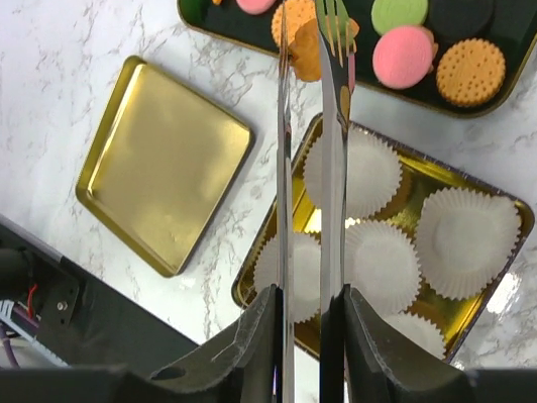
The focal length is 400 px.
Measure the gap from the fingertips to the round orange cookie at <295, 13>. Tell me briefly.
The distance from the fingertips to the round orange cookie at <295, 13> is 28.8 centimetres.
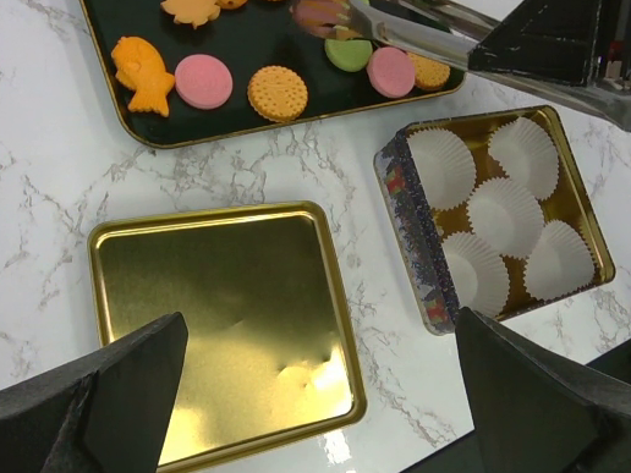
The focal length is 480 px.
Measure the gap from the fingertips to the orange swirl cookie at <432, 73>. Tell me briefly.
The distance from the fingertips to the orange swirl cookie at <432, 73> is 37.0 centimetres.
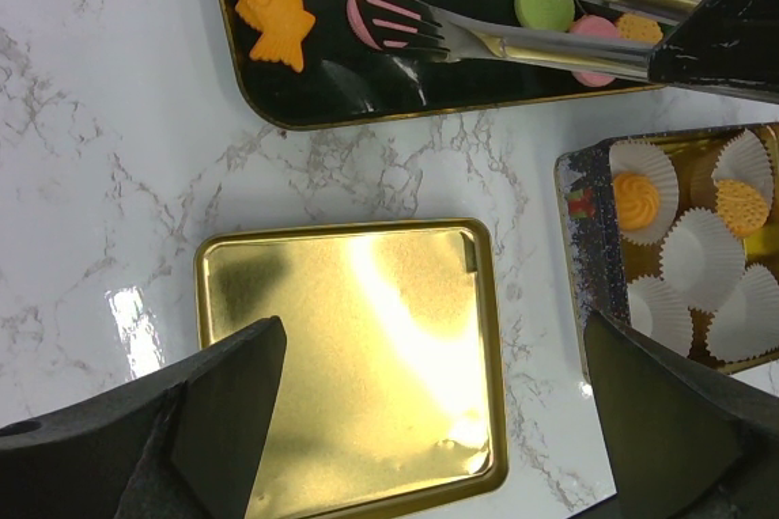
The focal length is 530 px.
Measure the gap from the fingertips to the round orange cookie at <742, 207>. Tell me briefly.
The distance from the fingertips to the round orange cookie at <742, 207> is 34.1 centimetres.
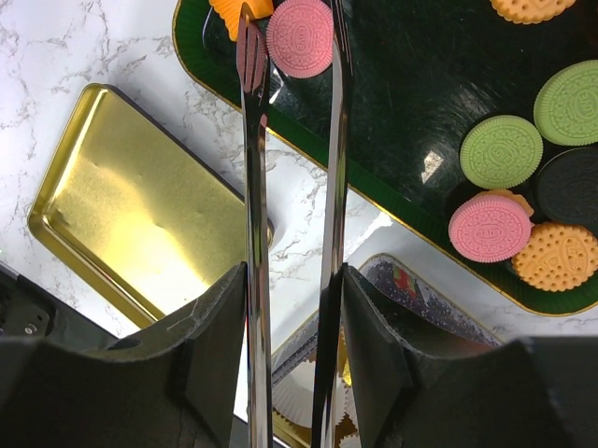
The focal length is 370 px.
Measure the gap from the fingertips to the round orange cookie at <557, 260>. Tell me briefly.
The distance from the fingertips to the round orange cookie at <557, 260> is 18.3 centimetres.
